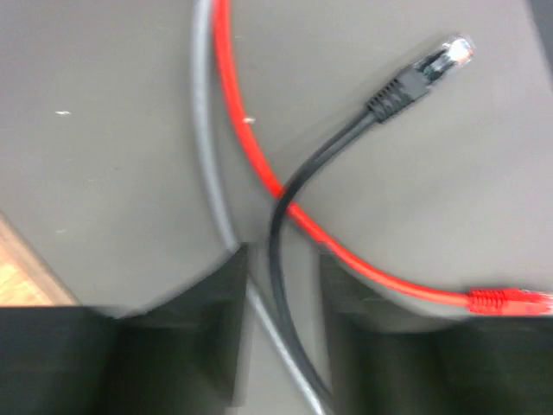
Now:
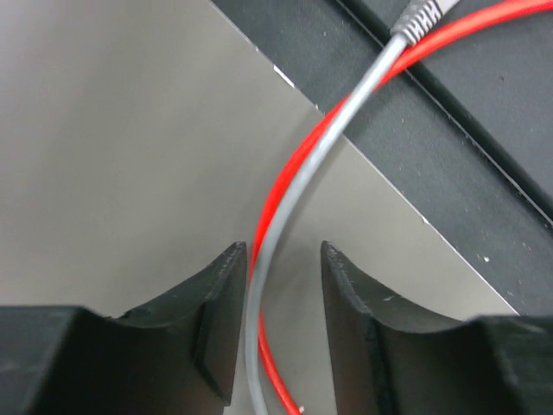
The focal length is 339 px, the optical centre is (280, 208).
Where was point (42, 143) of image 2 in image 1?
out of view
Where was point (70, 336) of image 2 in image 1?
on the gripper
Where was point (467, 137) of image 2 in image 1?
out of view
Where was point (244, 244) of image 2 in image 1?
moved
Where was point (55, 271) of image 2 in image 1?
out of view
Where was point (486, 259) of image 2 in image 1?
out of view
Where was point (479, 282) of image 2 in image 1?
out of view
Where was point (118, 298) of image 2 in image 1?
out of view
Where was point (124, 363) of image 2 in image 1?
on the gripper
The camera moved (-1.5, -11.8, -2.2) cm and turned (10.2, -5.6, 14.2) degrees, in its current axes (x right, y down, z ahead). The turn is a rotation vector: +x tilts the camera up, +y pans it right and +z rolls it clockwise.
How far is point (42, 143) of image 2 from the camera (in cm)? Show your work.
In image 1: out of view, so can't triangulate
Depth by eye ≈ 17.0 cm
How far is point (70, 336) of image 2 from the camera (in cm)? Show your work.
In image 1: it moves with the camera, so can't triangulate
Depth by eye ≈ 3.4 cm
